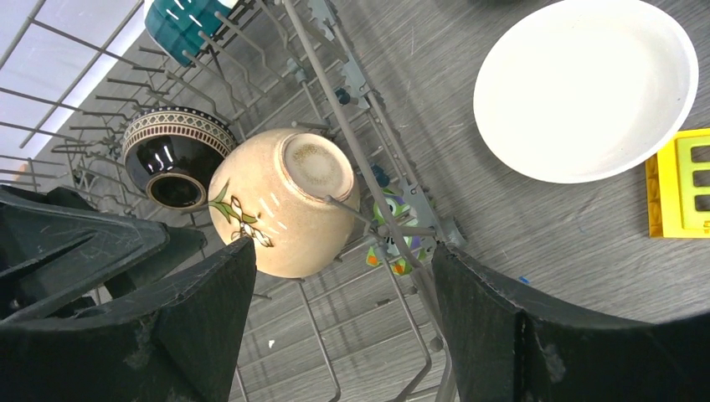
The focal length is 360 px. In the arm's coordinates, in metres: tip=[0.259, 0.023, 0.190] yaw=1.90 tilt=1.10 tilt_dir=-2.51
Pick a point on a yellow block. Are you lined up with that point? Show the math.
Yellow block: at (678, 184)
Where the gripper would land if lowered straight down: (452, 254)
Gap right in the image ≈ 0.142 m
Gap up in the image ≈ 0.039 m
Image right, in the arm's axes = (cos(yaw), sin(yaw)) = (cos(1.90), sin(1.90)) = (-0.323, 0.946)
Image up, in the arm's axes = (-sin(yaw), cos(yaw)) = (-0.946, -0.323)
Move = gap right * image right + gap up * image up = 0.142 * (-0.323, 0.946) + 0.039 * (-0.946, -0.323) = (-0.083, 0.122) m
Goal = tip + move = (0.259, 0.023) + (-0.083, 0.122) = (0.176, 0.145) m
Length of the move = sqrt((-0.083)^2 + 0.122^2) = 0.148 m
Lined up (within 0.02 m)? 0.148 >= 0.02, so no
